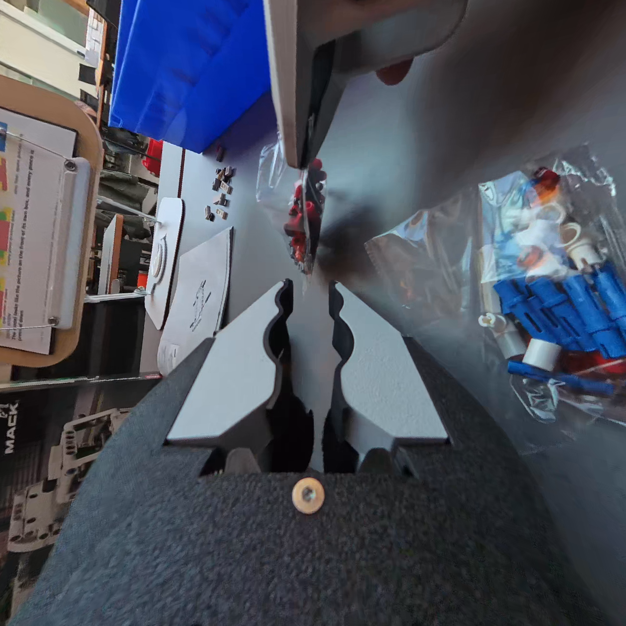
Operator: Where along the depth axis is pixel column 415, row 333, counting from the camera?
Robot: 4.9 inches
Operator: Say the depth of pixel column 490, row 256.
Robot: 3.7 inches
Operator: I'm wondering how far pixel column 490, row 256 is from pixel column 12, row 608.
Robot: 22.1 inches
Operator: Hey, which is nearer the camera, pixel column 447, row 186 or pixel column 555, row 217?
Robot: pixel column 555, row 217
